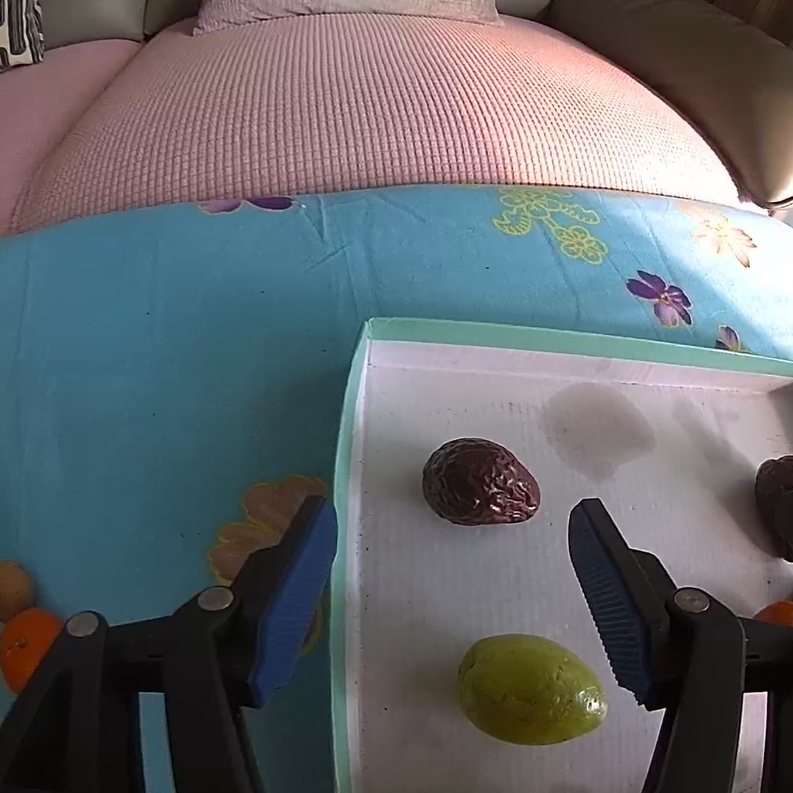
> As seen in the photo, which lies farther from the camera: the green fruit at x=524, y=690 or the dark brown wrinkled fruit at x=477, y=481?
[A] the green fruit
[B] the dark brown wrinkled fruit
[B] the dark brown wrinkled fruit
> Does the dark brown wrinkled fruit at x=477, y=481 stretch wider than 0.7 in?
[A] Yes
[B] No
[A] Yes
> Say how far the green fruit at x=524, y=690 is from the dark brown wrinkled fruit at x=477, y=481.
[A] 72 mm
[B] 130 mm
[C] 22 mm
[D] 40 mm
[A] 72 mm
